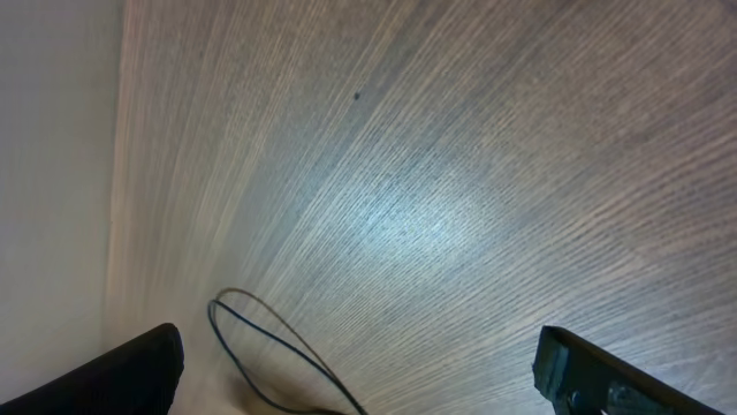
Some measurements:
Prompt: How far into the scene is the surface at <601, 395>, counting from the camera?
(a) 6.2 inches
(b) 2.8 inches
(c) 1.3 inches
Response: b

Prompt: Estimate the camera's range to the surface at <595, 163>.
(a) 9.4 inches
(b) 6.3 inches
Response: b

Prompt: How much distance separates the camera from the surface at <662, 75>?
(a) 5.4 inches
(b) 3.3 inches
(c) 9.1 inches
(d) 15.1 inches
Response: a

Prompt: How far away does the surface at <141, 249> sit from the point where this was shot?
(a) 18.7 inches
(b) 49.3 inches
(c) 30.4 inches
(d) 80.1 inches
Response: a

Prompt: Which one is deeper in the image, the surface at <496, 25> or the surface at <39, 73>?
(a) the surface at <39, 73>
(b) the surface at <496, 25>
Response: a

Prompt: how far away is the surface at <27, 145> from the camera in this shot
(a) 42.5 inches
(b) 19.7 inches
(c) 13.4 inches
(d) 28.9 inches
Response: c

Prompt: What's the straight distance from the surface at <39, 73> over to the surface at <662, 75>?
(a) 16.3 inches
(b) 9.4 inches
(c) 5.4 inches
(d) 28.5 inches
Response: a

